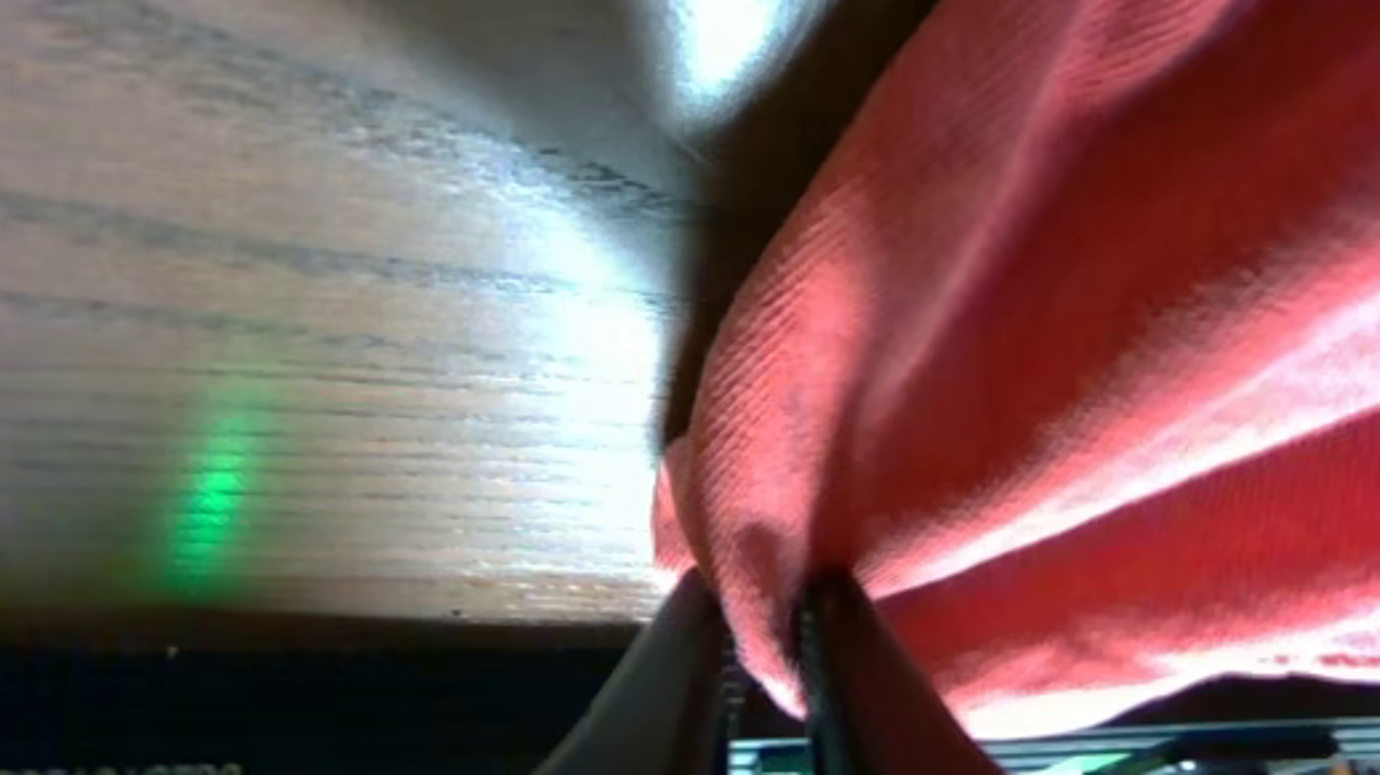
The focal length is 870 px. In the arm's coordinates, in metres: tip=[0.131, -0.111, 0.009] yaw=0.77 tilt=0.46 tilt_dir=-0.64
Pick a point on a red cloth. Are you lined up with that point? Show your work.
Red cloth: at (1162, 376)
Where the gripper would land: (757, 578)
Gap right in the image ≈ 0.039 m
Gap up in the image ≈ 0.027 m
Image right, in the arm's axes = (cos(yaw), sin(yaw)) = (cos(0.77), sin(0.77)) = (0.718, 0.696)
Image up, in the arm's axes = (-sin(yaw), cos(yaw)) = (-0.696, 0.718)
Move = gap right × image right + gap up × image up = 0.039 × (0.718, 0.696) + 0.027 × (-0.696, 0.718) = (0.009, 0.047) m
Target = tip + move = (0.131, -0.111) + (0.009, 0.047) = (0.140, -0.064) m
Distance to move = √(0.009² + 0.047²) = 0.048 m
Lined up (within 0.02 m)? 0.048 ≥ 0.02, so no
